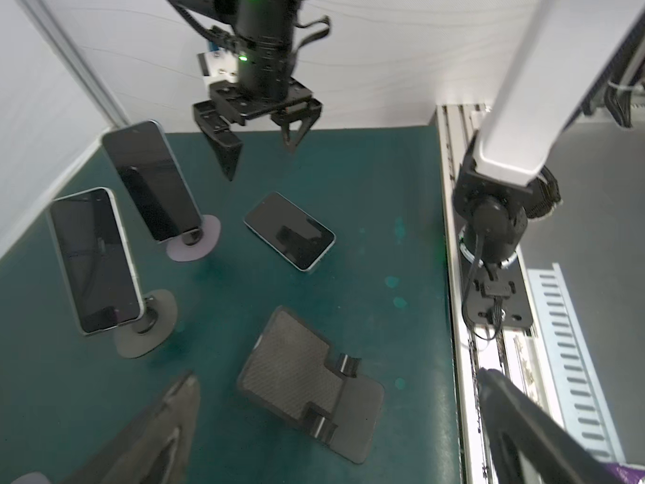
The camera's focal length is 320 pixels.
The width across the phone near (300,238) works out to 7.0 cm.
